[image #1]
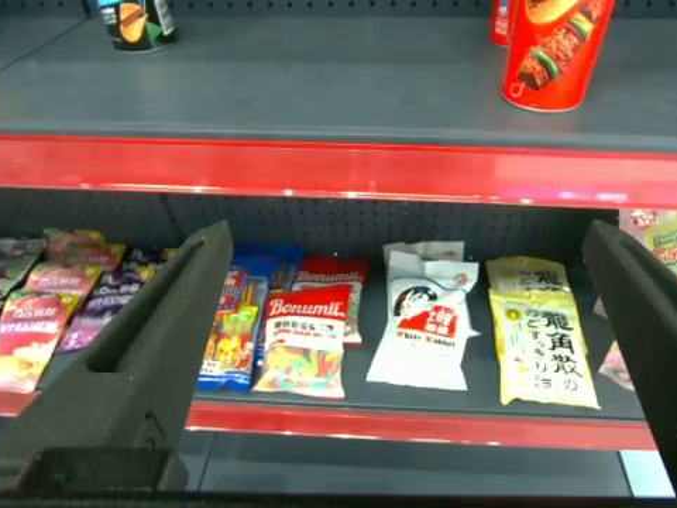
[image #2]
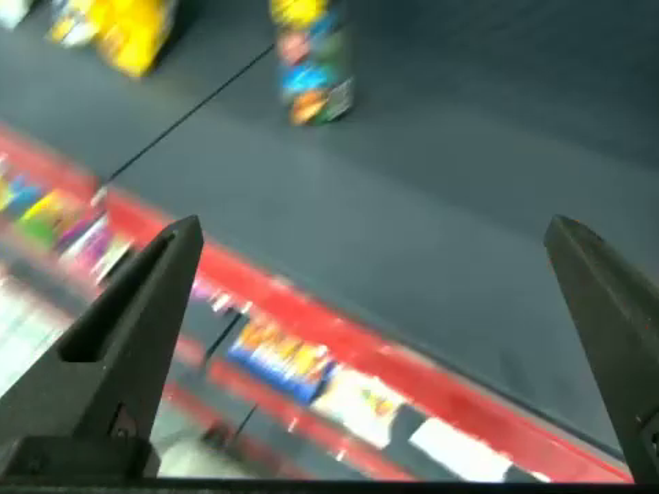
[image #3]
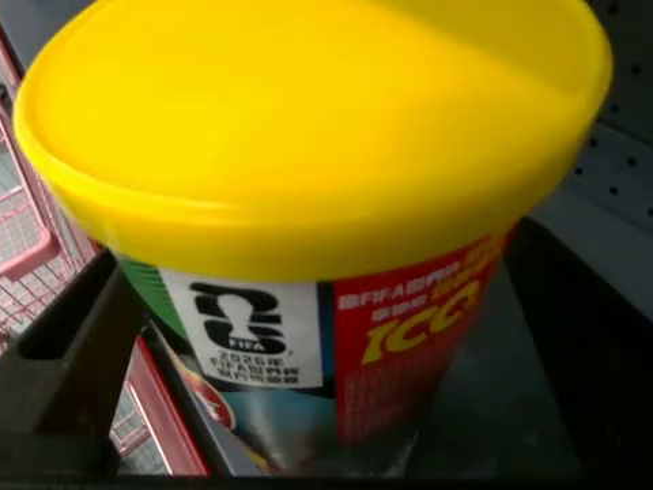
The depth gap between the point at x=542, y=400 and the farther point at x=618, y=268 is 0.046 m.
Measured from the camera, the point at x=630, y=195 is 0.283 m away.
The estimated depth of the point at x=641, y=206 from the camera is 0.281 m.
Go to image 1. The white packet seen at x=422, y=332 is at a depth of 0.651 m.
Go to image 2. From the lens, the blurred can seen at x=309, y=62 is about 0.391 m away.
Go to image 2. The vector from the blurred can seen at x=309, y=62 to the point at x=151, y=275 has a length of 0.339 m.
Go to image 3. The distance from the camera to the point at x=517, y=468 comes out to 0.201 m.
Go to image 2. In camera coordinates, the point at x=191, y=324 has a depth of 0.786 m.
